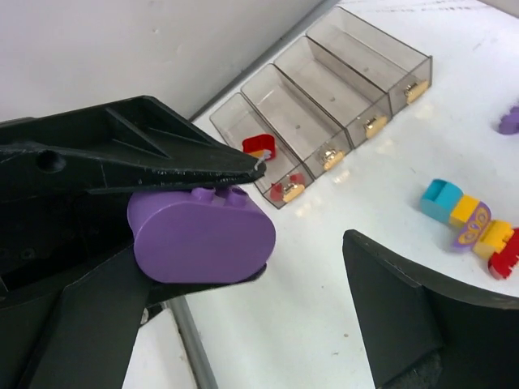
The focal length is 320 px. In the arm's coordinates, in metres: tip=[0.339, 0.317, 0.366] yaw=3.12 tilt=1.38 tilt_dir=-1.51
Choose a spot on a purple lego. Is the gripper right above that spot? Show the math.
Purple lego: at (203, 235)
Spot straight below the gripper: (249, 238)
Gap right in the picture ≈ -0.009 m
Gap up in the picture ≈ -0.006 m
Picture right, in the arm's axes = (cos(yaw), sin(yaw)) = (cos(3.12), sin(3.12)) = (-1.000, 0.022)
Picture up, in the arm's axes = (-sin(yaw), cos(yaw)) = (-0.022, -1.000)
Move = gap right * picture right + gap up * picture up = -0.009 * (-1.000, 0.022) + (-0.006) * (-0.022, -1.000) = (0.009, 0.006) m
Target = tip + move = (0.339, 0.317) + (0.009, 0.006) = (0.348, 0.323) m
Distance to move = sqrt(0.009^2 + 0.006^2) = 0.011 m
Lined up (within 0.02 m)? 0.011 < 0.02, so yes
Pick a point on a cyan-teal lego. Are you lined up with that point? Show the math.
Cyan-teal lego: at (442, 194)
Spot straight below the gripper: (249, 238)
Gap right in the picture ≈ 0.127 m
Gap up in the picture ≈ 0.126 m
Picture right, in the arm's axes = (cos(yaw), sin(yaw)) = (cos(3.12), sin(3.12)) = (-1.000, 0.022)
Picture up, in the arm's axes = (-sin(yaw), cos(yaw)) = (-0.022, -1.000)
Move = gap right * picture right + gap up * picture up = 0.127 * (-1.000, 0.022) + 0.126 * (-0.022, -1.000) = (-0.130, -0.123) m
Target = tip + move = (0.339, 0.317) + (-0.130, -0.123) = (0.209, 0.194) m
Distance to move = sqrt((-0.130)^2 + (-0.123)^2) = 0.179 m
Lined up (within 0.02 m)? 0.179 >= 0.02, so no
